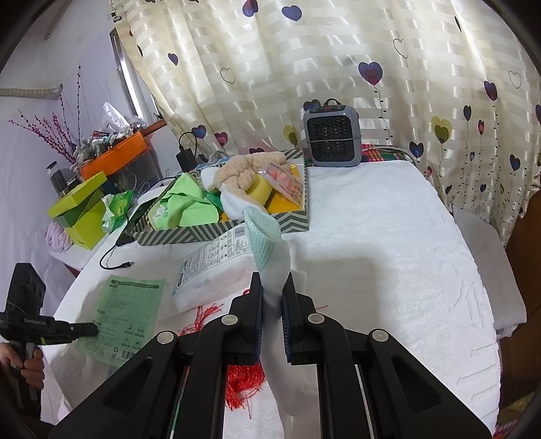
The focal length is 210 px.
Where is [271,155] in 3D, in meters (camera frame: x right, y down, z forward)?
(0.004, -0.133, 0.376)

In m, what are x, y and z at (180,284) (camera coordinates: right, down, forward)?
(-0.105, 0.069, 0.224)

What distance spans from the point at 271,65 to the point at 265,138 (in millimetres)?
221

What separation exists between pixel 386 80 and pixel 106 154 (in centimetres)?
82.6

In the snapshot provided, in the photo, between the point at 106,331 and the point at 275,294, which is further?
the point at 106,331

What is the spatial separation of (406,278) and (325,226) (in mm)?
129

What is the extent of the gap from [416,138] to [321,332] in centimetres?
53.8

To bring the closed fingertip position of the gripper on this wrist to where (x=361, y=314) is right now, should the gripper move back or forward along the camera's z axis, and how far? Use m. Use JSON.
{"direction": "forward", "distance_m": 0.039}

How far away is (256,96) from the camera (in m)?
0.49

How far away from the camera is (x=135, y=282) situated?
0.28m

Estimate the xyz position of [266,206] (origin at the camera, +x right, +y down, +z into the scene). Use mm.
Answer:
(-4, -33, 345)

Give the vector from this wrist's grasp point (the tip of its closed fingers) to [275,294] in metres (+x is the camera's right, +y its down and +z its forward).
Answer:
(0.002, -0.003, -0.030)

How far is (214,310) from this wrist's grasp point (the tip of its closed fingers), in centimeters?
12.0

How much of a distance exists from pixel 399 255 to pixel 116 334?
0.39m

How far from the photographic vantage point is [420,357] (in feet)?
0.37

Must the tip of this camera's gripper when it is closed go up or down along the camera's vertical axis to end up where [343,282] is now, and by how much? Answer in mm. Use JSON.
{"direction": "down", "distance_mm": 22}

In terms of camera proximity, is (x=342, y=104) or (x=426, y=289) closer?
(x=426, y=289)

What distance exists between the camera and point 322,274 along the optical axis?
0.22 metres

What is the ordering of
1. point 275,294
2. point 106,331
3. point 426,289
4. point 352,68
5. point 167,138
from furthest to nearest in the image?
point 167,138
point 352,68
point 106,331
point 426,289
point 275,294

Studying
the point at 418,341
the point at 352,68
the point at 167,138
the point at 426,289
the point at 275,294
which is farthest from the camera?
the point at 167,138

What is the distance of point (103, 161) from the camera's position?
484mm

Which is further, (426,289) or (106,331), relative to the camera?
(106,331)

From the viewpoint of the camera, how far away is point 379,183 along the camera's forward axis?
316 millimetres

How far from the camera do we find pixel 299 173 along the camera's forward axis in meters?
0.41

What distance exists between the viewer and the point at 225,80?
429 mm

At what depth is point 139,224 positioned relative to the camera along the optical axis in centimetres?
36.0

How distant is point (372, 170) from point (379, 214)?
0.14 metres
